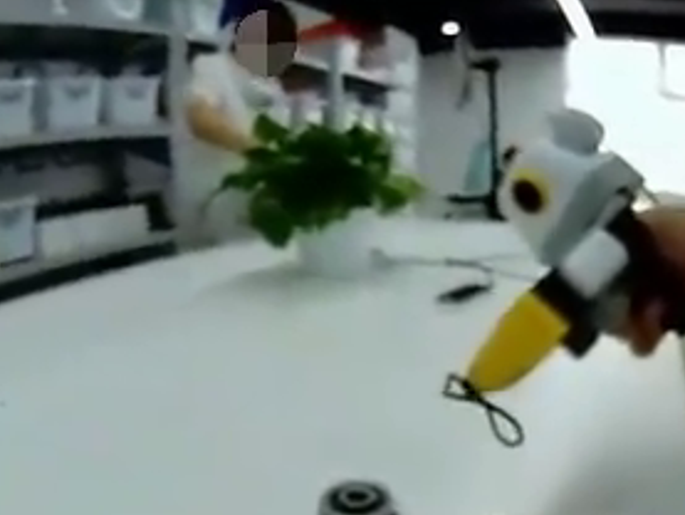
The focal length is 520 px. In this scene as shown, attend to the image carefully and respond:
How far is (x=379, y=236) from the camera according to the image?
150.1 cm

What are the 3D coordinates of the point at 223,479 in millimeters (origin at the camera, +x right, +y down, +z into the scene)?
(-80, 142, 317)

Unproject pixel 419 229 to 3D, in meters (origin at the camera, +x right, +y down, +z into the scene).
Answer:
(0.247, -0.096, 1.701)

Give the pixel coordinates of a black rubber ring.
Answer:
(480,407)

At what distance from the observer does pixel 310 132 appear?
931mm

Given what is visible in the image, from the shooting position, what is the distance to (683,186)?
4.27 meters

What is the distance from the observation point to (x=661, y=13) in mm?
3945

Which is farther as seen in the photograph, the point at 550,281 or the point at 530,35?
the point at 530,35

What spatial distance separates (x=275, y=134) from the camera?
3.139 ft

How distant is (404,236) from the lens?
1.50m

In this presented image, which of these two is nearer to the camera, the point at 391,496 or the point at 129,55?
the point at 391,496

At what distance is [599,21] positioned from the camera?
4545 mm

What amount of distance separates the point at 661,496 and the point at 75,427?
0.46 metres

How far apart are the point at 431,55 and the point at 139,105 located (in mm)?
3743

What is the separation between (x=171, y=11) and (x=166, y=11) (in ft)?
0.12

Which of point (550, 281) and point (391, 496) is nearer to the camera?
point (550, 281)

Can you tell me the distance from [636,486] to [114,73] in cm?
306.9

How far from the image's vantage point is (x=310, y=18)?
411.2 cm
